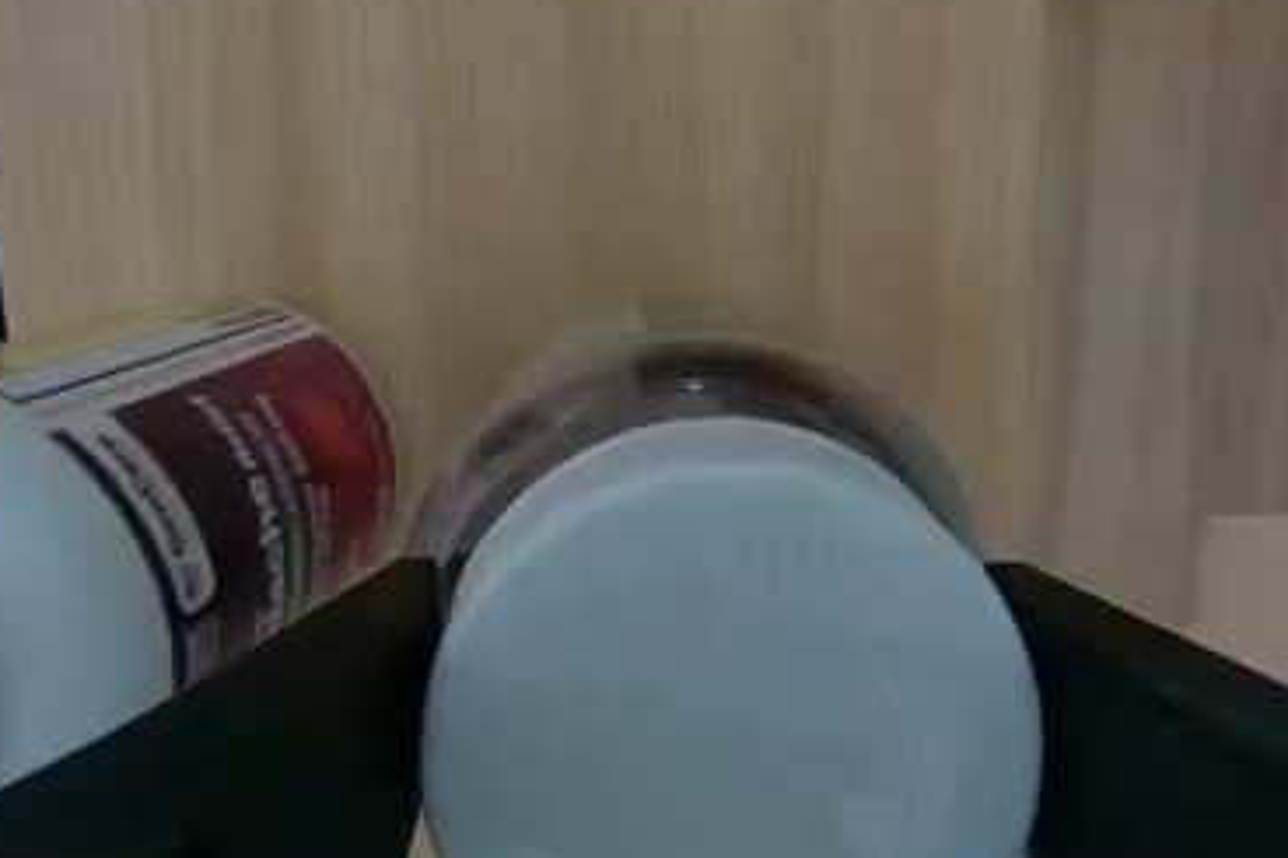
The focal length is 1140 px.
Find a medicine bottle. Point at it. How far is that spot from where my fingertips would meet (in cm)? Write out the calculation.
Where the fingertips would meet: at (733, 623), depth ≈ 11.0 cm
Medicine bottle: at (726, 733), depth ≈ 8.5 cm
Ahead = object depth − fingertip depth = 8.5 − 11.0 = -2.5 cm
Right of the fingertips ≈ -0.3 cm
Down from the fingertips ≈ 0.4 cm
Distance = √(ahead² + right² + down²) = √((-2.5)² + (-0.3)² + 0.4²) = 2.5 cm
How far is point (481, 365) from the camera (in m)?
0.21
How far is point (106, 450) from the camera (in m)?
0.13
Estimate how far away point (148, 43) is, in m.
0.20
